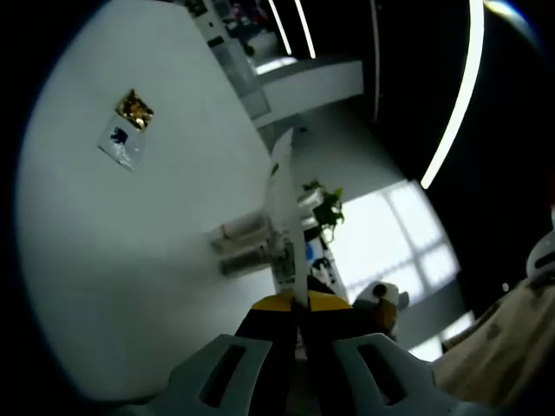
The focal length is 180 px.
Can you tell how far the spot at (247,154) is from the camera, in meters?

about 0.692 meters

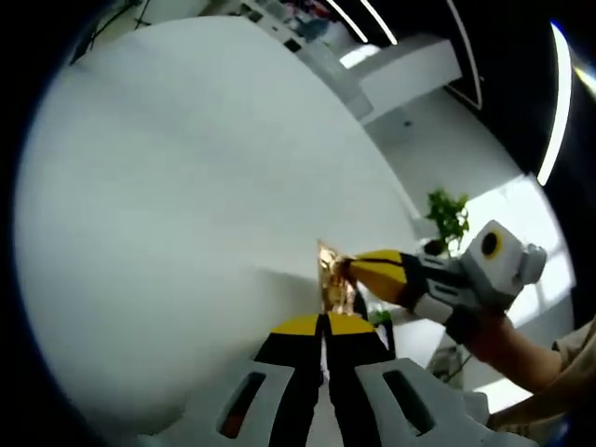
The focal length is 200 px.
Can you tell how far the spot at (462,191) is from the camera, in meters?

about 2.016 meters

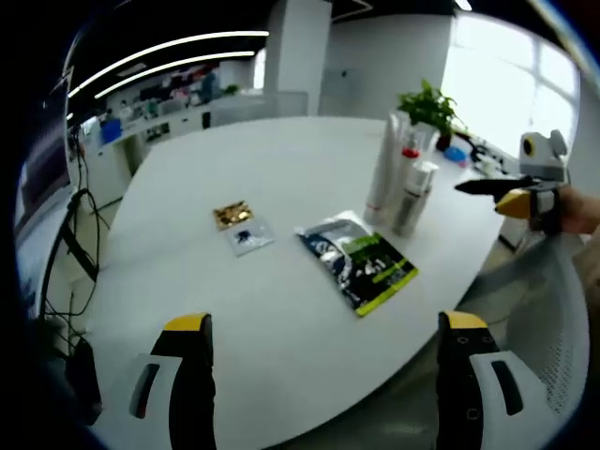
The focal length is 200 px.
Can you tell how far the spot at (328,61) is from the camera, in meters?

about 2.458 meters

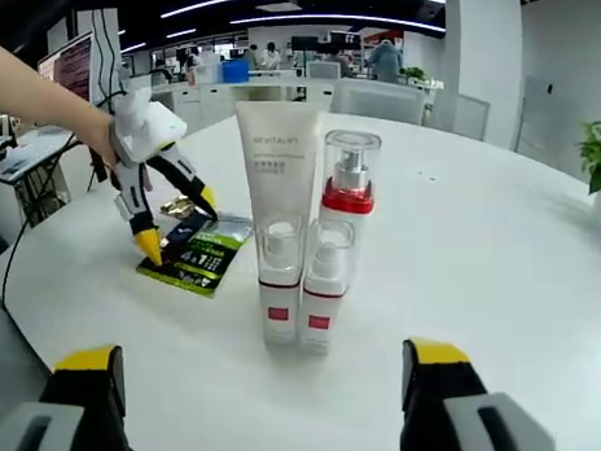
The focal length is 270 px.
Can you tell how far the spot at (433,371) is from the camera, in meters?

about 0.078 meters

